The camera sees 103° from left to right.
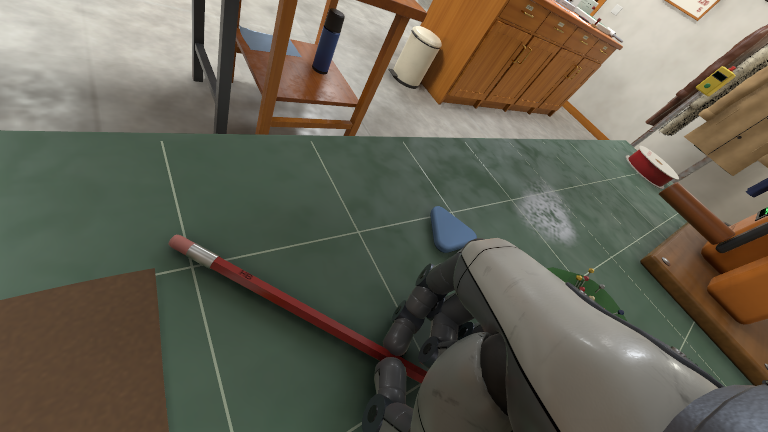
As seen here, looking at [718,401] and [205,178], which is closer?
[718,401]

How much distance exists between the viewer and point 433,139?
34.4cm

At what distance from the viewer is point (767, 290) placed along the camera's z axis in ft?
1.078

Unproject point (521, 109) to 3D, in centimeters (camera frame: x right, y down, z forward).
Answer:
(148.1, -114.7, 333.9)

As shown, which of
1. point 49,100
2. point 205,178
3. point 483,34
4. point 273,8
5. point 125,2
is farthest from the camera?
point 273,8

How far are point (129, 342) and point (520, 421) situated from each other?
146 millimetres

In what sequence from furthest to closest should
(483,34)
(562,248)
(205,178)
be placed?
(483,34), (562,248), (205,178)

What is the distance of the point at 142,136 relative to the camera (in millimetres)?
188

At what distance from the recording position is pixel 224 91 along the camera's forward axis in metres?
1.126

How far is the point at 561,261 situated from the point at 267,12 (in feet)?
8.620

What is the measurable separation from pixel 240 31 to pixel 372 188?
1516mm

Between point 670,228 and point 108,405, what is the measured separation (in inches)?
27.46

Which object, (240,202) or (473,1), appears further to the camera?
(473,1)

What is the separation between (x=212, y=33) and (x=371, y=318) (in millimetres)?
2163

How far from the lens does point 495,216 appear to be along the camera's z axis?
0.304m

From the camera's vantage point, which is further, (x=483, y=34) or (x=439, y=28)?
(x=439, y=28)

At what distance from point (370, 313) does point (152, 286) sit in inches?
4.29

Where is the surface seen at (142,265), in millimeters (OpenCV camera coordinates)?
(-114, 23, 146)

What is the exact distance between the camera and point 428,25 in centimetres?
250.0

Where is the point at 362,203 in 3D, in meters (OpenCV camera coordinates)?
(-0.016, -0.009, 0.235)

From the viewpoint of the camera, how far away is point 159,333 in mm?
133

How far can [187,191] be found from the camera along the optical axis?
179mm

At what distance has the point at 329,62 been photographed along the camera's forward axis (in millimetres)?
1431
